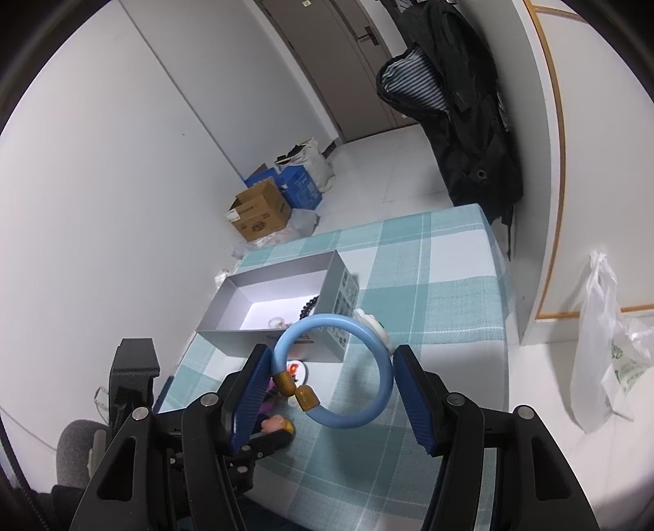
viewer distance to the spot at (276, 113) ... 63.2 in.
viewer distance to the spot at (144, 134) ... 30.7 in.
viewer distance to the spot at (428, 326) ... 8.5 in.
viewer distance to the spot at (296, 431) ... 7.9 in.
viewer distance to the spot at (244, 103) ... 52.1 in.
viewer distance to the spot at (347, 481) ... 5.9 in.
